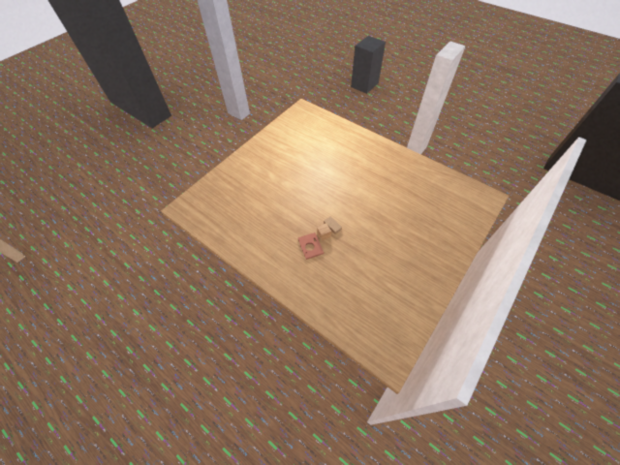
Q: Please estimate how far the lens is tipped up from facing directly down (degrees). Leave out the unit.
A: 33
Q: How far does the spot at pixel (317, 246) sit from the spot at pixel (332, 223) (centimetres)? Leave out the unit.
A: 11
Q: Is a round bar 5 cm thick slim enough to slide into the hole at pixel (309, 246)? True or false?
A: false
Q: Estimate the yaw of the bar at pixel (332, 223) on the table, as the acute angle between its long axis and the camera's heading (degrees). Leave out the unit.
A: 38
